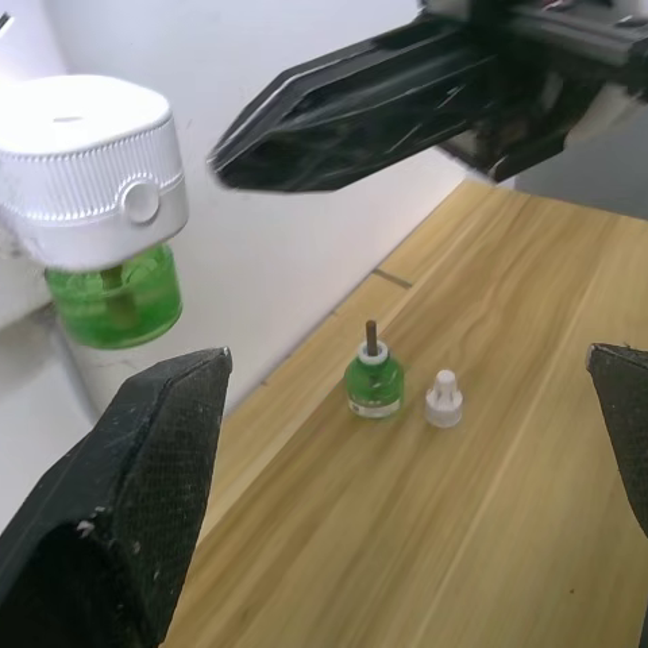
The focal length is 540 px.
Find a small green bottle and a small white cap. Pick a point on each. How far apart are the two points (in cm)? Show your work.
Small green bottle: pixel (373, 384), depth ≈ 38.7 cm
Small white cap: pixel (443, 400), depth ≈ 38.6 cm
Offset across the image ≈ 5.2 cm
Depth offset = 38.7 - 38.6 = 0.1 cm
Distance = √(offset across the image² + depth offset²) = √(5.2² + 0.1²) = 5.2 cm
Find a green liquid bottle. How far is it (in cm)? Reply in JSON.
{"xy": [115, 296], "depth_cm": 18.6}
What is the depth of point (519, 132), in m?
0.153
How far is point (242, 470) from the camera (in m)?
0.368
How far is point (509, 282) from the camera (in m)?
0.516
